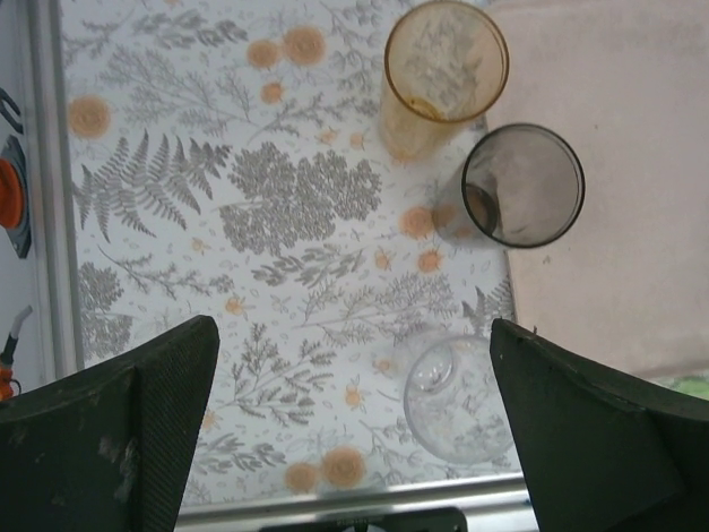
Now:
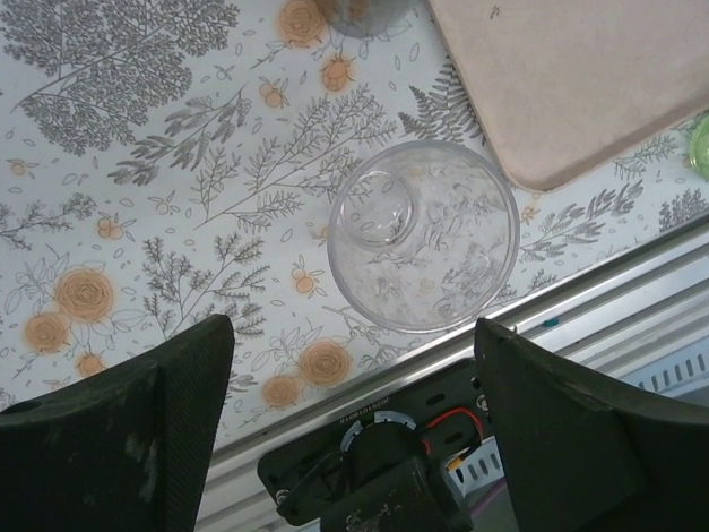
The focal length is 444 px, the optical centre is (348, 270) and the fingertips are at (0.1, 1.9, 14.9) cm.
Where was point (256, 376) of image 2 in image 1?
[287, 456]
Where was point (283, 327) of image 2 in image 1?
[324, 425]
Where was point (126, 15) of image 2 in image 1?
[310, 181]
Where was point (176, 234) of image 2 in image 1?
[278, 327]
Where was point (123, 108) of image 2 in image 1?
[282, 233]
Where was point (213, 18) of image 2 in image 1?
[363, 201]
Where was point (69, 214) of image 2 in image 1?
[213, 286]
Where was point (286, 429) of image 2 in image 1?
[290, 513]
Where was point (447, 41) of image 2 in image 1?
[510, 266]
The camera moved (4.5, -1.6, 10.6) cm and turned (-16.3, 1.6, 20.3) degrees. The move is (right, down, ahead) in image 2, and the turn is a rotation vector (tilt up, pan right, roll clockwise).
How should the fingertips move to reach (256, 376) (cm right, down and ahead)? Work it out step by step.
Same point in image 1: (287, 456)
Lens distortion: small
With the camera's turn undone = (287, 456) rotated by (16.3, -1.6, -20.3) degrees = (322, 333)
Disparity in x = 322 - 256 = 66 px
Pixels from centre = 322 - 348 = -26 px
Depth = (focal length * move right - pixels from centre * move ahead) / disparity = (444 * 4.5 - (-26) * 10.6) / 66 = (1998 - (-275.6)) / 66 = 2273.6 / 66 = 34.4 cm
Right of the camera = (x - centre x) * depth / focal length = (256 - 348) * 34.4 / 444 = -7.1 cm
Down from the camera = (y - centre y) * depth / focal length = (376 - 270) * 34.4 / 444 = 8.2 cm
Offset = (right, down, depth) - fingertips = (-7.1, 8.2, 34.4) - (0.1, 1.9, 14.9) = (-7.2, 6.3, 19.5) cm
Between the fingers? no
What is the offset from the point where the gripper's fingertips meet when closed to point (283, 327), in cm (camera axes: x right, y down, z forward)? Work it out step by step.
Same point in image 1: (324, 425)
Lens distortion: small
With the camera's turn undone = (324, 425) rotated by (16.3, -1.6, -20.3) degrees = (344, 296)
Disparity in x = 344 - 283 = 61 px
Pixels from centre = 344 - 348 = -4 px
Depth = (focal length * move right - pixels from centre * move ahead) / disparity = (444 * 4.5 - (-4) * 10.6) / 61 = (1998 - (-42.4)) / 61 = 2040.4 / 61 = 33.4 cm
Right of the camera = (x - centre x) * depth / focal length = (283 - 348) * 33.4 / 444 = -4.9 cm
Down from the camera = (y - centre y) * depth / focal length = (327 - 270) * 33.4 / 444 = 4.3 cm
Offset = (right, down, depth) - fingertips = (-4.9, 4.3, 33.4) - (0.1, 1.9, 14.9) = (-5.0, 2.4, 18.5) cm
Between the fingers? no
